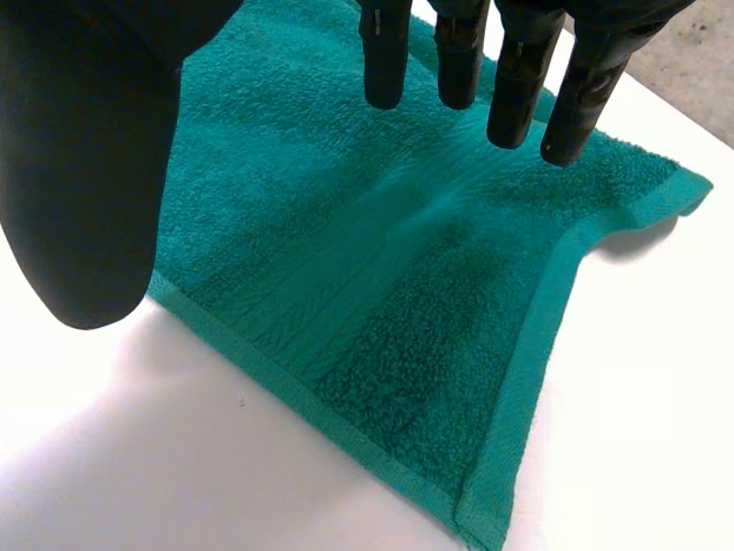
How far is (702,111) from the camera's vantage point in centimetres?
55.1

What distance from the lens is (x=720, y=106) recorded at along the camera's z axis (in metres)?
0.539

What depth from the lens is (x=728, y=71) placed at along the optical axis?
0.523 meters

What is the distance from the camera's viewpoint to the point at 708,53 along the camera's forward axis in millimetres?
527

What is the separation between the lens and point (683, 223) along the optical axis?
422 millimetres
